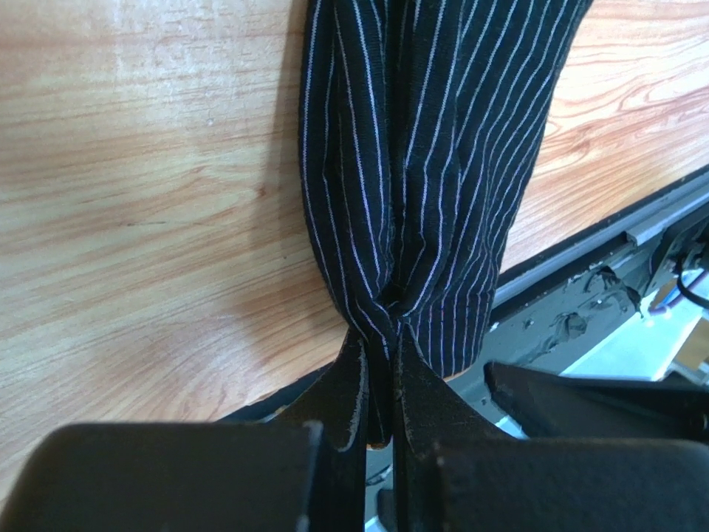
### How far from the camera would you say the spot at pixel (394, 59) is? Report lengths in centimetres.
12.2 centimetres

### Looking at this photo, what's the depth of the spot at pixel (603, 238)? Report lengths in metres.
0.311 metres

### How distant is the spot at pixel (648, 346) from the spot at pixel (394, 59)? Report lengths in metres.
0.588 metres

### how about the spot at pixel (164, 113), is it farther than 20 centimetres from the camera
no

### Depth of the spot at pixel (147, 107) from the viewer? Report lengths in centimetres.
9.8 centimetres

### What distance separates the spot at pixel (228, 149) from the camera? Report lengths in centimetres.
11.3 centimetres

